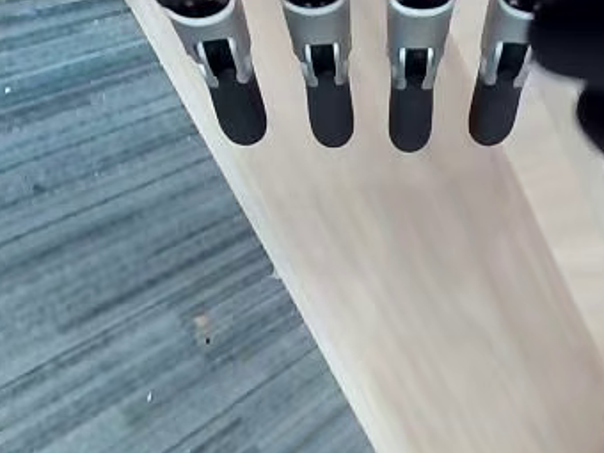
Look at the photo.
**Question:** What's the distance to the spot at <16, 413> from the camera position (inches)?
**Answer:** I'd estimate 21.3 inches.

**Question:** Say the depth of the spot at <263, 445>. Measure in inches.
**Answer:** Around 24.4 inches.

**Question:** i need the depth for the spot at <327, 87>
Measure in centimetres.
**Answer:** Somewhere near 16.3 centimetres.

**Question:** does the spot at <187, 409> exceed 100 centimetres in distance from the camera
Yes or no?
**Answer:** No.

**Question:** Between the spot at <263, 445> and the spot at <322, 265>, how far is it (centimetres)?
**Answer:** Close to 21.2 centimetres.

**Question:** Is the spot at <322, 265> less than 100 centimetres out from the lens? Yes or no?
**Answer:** Yes.

